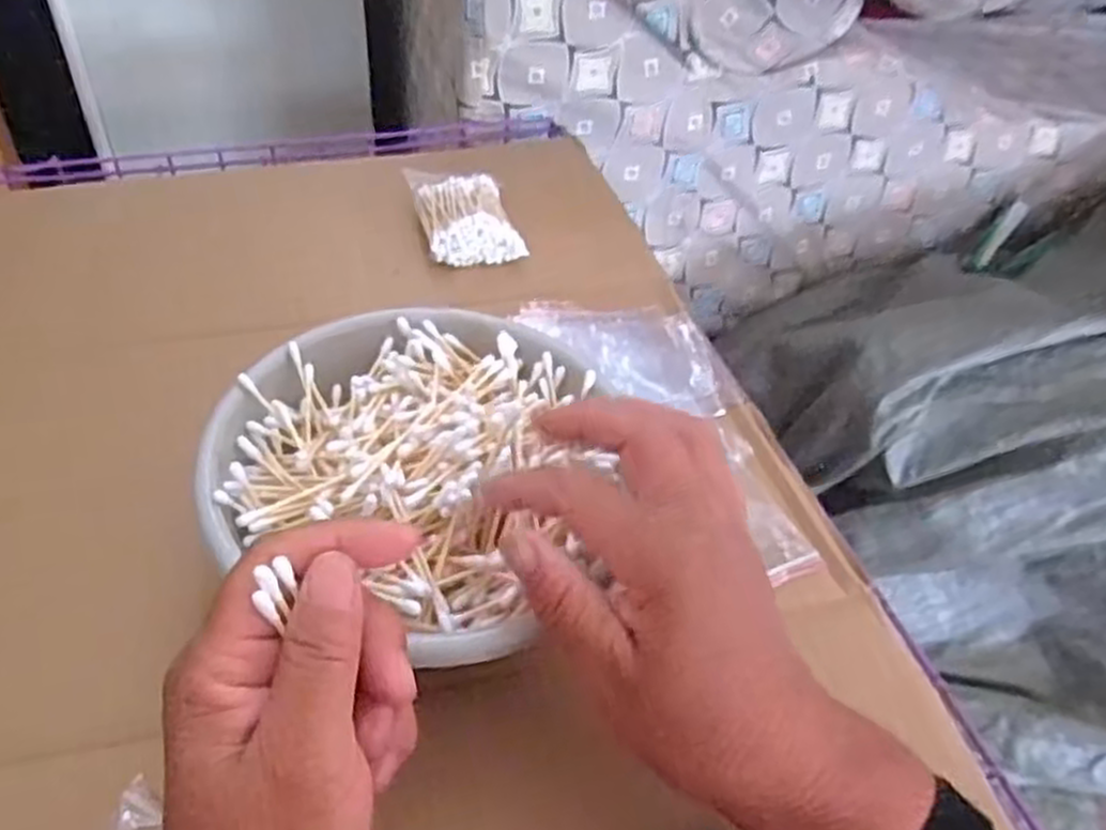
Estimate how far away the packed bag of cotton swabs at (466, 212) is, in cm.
59.6
